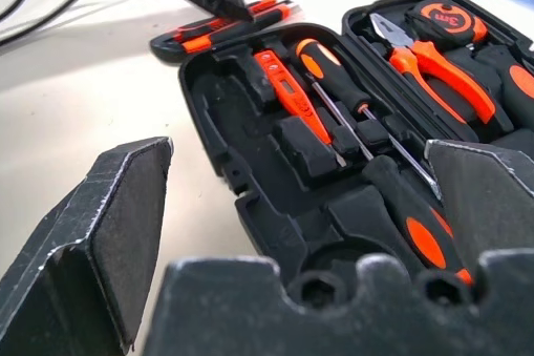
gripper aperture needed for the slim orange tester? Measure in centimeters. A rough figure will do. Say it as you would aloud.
two centimetres
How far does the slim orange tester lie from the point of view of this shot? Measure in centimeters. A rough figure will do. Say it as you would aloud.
thirty centimetres
